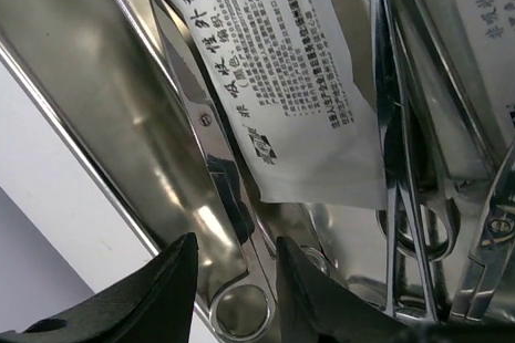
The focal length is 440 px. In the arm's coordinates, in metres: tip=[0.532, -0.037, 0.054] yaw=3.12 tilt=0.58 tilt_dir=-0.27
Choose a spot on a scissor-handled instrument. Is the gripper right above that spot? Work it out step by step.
Scissor-handled instrument: at (514, 188)
Where the gripper would land: (279, 195)
Offset right in the image ≈ 0.069 m
Offset up in the image ≈ 0.038 m
Image right, in the arm's axes = (cos(yaw), sin(yaw)) = (cos(3.12), sin(3.12)) = (-1.000, 0.022)
Image up, in the arm's axes = (-sin(yaw), cos(yaw)) = (-0.022, -1.000)
Move = offset right · image right + offset up · image up = 0.069 · (-1.000, 0.022) + 0.038 · (-0.022, -1.000) = (-0.070, -0.036) m
New position = tip + move = (0.532, -0.037) + (-0.070, -0.036) = (0.462, -0.073) m
Length of the move = √((-0.070)² + (-0.036)²) = 0.079 m
Lined up (within 0.02 m)? 0.079 ≥ 0.02, so no
